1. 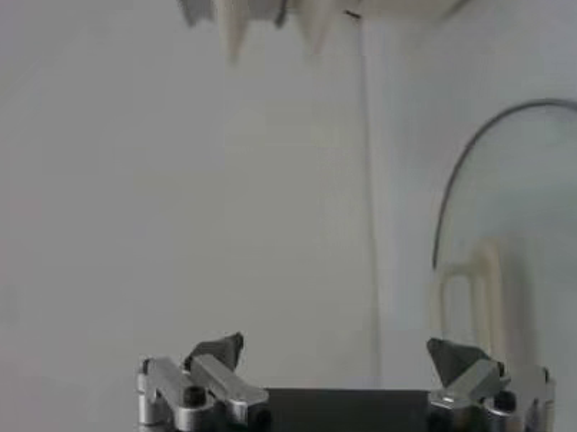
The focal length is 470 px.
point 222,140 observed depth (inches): 25.1
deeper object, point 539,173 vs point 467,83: point 467,83
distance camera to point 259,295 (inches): 25.2
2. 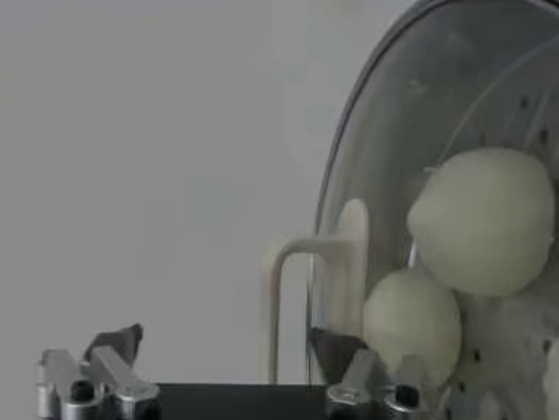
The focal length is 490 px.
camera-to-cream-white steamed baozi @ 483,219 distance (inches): 9.9
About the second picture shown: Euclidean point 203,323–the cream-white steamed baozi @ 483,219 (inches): 13.4
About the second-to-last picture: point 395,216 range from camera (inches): 21.9
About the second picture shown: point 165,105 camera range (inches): 19.9
